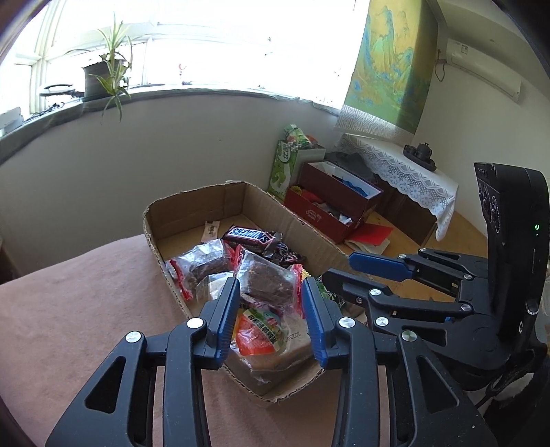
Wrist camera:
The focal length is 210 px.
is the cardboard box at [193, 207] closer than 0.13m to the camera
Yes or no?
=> no
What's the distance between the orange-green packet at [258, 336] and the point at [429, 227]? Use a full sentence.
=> A string stretched from the orange-green packet at [258, 336] to the point at [429, 227] would measure 1.313m.
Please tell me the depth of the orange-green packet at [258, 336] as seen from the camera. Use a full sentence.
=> The distance between the lens and the orange-green packet at [258, 336] is 0.142m.
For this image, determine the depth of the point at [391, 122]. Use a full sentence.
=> The distance from the camera to the point at [391, 122] comes out to 1.253m.
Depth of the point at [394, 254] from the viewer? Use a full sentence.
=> The photo places the point at [394, 254] at a depth of 0.778m.
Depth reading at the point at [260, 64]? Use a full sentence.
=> The depth of the point at [260, 64] is 1.230m.
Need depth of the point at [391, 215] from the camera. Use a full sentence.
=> From the look of it, the point at [391, 215] is 1.254m from the camera.
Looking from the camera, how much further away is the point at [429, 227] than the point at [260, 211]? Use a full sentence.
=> The additional distance from the camera to the point at [429, 227], beyond the point at [260, 211], is 0.699m.
